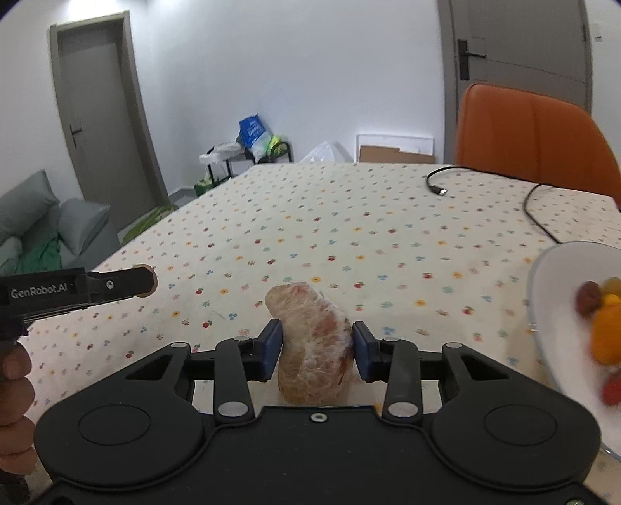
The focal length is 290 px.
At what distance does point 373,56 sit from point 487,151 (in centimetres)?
125.9

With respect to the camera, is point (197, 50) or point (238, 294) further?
point (197, 50)

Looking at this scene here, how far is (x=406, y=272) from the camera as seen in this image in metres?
0.236

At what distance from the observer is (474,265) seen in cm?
23.0

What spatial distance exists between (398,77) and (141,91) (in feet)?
7.091

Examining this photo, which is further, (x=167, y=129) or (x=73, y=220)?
(x=167, y=129)

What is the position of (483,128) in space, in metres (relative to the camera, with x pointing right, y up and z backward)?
(0.308, 0.241, -0.444)

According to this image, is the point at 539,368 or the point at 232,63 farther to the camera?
the point at 232,63

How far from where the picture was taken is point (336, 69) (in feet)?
4.726

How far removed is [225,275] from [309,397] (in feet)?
0.582

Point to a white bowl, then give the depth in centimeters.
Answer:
[551, 295], 15.6 centimeters

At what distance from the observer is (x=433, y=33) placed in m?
1.095

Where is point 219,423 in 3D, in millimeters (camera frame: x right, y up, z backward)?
(-21, -35, -51)

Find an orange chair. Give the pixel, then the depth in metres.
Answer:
[536,132], 0.456 metres

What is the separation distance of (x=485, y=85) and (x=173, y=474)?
68.1 centimetres

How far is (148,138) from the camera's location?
2.125 m

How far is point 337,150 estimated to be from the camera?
1.741m

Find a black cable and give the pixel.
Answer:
[526,208]

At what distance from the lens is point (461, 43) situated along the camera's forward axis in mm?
1056

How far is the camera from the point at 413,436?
0.157 ft
